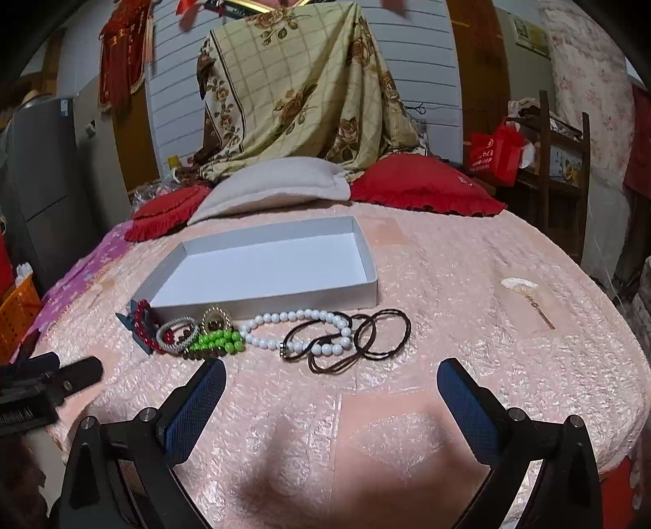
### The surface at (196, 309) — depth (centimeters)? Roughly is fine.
26

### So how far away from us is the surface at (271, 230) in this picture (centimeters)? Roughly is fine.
43

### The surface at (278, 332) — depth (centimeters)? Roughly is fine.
26

